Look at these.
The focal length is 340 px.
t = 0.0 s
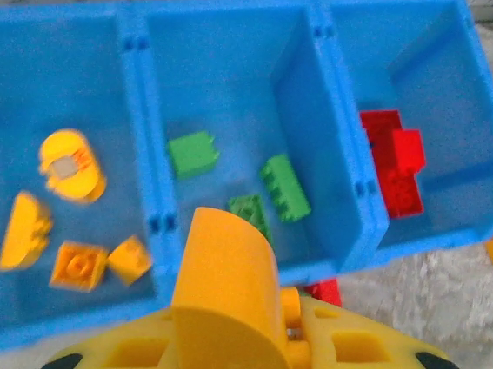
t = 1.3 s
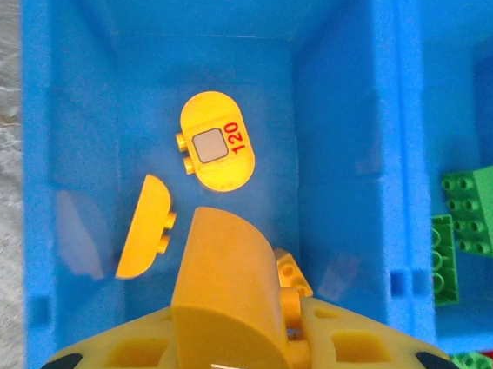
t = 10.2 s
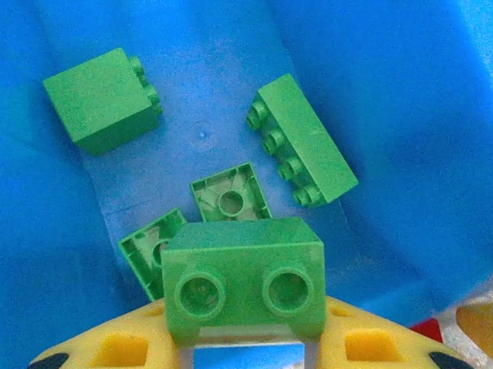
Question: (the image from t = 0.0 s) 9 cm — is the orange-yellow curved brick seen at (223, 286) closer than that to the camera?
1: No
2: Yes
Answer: 2

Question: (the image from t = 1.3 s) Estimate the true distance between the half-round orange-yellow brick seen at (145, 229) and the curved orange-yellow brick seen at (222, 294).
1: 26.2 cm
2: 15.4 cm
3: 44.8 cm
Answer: 2

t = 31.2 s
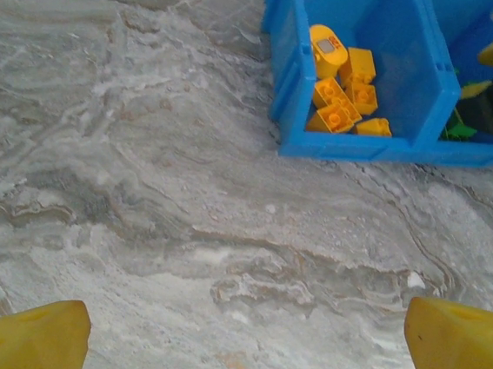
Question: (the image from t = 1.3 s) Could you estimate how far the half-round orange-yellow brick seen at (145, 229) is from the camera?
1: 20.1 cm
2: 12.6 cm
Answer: 1

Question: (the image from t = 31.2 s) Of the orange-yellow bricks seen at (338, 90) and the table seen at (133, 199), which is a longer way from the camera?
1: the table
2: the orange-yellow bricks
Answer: 2

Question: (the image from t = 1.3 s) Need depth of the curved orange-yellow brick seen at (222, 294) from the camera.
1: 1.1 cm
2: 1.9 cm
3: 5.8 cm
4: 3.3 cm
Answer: 3

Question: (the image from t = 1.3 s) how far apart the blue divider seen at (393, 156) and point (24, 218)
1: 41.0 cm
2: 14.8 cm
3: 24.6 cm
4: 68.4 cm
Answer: 2

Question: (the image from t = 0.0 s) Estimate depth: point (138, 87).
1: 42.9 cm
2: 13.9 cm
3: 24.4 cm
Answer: 3

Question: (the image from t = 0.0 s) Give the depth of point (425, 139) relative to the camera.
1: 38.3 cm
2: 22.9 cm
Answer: 1

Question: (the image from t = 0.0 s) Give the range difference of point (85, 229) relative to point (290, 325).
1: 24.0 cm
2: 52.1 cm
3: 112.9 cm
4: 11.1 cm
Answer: 1

